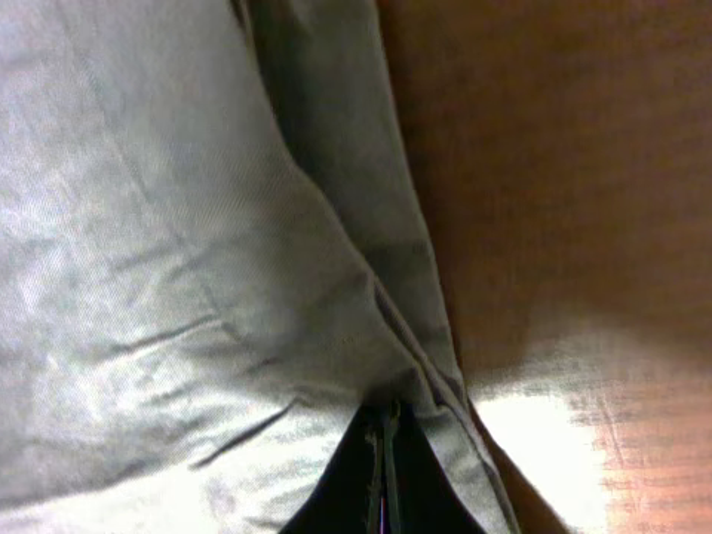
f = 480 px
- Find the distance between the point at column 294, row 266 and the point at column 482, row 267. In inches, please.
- 1.4 inches
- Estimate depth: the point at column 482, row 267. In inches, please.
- 3.2 inches
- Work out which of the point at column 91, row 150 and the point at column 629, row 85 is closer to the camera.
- The point at column 629, row 85
